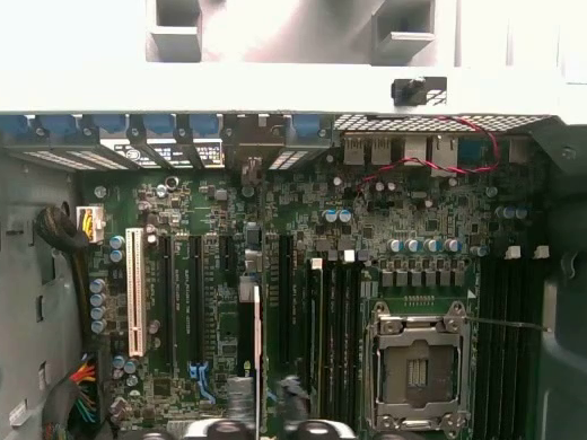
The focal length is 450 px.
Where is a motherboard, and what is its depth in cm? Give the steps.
Location: (374, 289)
Edge pixels: (97, 344), (537, 314)
Apparent size = sqrt((537 - 97)^2 + (344 - 314)^2) = 441 px
Physical size ≈ 31.0 cm
Distance from the camera = focal length * physical size / apparent size = 450 * 31.0 / 441 = 31.6 cm
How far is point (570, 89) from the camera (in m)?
0.171
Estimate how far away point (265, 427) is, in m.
0.315
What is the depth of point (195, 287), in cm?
30.7
